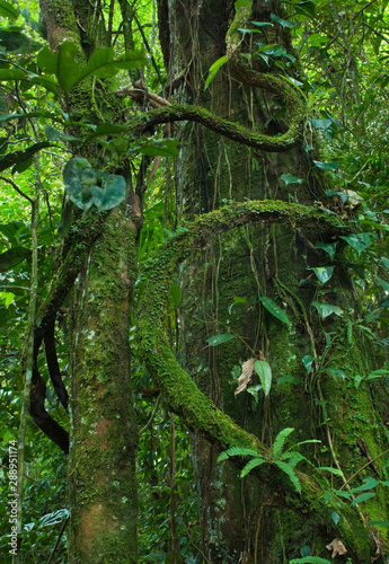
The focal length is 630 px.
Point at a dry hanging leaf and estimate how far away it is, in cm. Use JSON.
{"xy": [245, 376], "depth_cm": 211.7}
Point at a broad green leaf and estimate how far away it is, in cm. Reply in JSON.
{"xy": [94, 64], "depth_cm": 189.2}
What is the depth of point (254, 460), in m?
1.726
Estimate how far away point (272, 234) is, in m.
2.559
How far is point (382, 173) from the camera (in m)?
3.161
